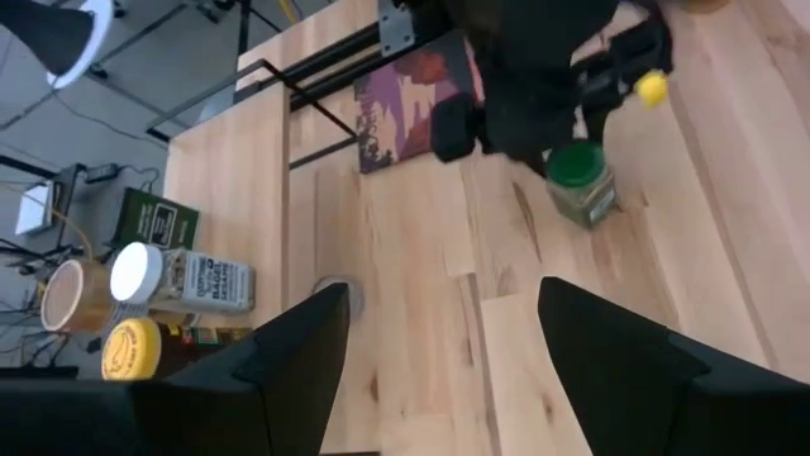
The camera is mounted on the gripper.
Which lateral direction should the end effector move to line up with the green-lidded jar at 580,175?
Right
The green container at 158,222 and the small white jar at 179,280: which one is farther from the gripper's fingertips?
The green container
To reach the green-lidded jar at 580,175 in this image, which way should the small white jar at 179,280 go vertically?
Up
